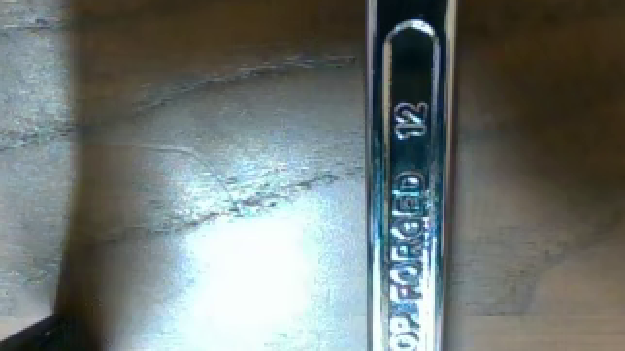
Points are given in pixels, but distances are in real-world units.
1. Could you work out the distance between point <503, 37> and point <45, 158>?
roughly 61 millimetres
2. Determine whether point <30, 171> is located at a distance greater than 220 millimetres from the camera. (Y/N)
N
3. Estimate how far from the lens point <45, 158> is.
About 86 millimetres from the camera.
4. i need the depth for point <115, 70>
I'd say 79 millimetres.
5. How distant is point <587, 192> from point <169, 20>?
I'd say 58 millimetres.
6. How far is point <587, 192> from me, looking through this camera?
82 millimetres.
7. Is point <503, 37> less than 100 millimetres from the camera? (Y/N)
Y
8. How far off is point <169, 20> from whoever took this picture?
The camera is 75 millimetres from point <169, 20>.
